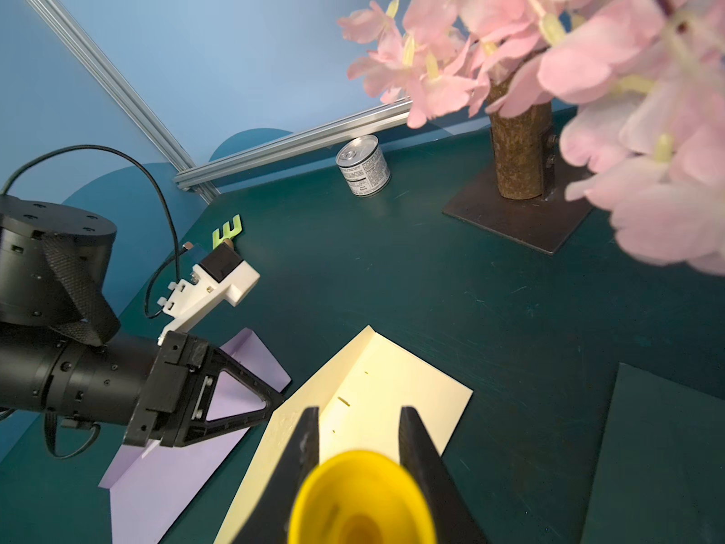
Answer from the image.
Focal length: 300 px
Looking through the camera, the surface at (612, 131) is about 10.1 centimetres away.
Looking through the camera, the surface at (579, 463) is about 21.6 centimetres away.
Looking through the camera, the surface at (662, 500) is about 19.2 centimetres away.
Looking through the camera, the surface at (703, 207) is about 8.2 centimetres away.
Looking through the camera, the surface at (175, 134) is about 72.6 centimetres away.
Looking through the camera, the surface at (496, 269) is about 33.2 centimetres away.
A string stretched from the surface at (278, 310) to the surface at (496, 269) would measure 28.6 centimetres.
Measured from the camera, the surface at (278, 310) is 43.3 centimetres away.
